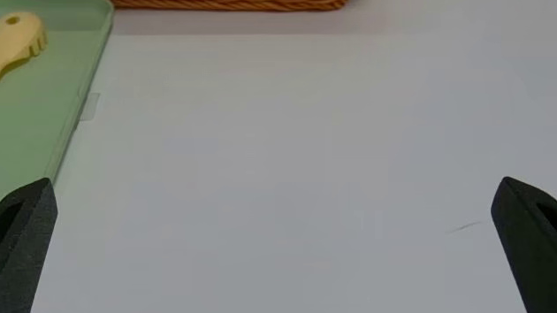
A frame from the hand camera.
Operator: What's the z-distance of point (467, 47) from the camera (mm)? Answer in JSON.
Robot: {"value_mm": 430}
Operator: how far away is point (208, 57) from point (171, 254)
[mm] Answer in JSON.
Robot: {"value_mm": 187}
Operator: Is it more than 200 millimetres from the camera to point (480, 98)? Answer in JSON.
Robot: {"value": true}
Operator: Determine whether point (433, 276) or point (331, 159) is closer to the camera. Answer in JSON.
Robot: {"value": "point (433, 276)"}
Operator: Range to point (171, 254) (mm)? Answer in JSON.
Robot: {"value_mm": 250}
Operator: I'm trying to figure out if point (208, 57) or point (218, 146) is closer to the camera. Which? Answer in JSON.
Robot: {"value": "point (218, 146)"}
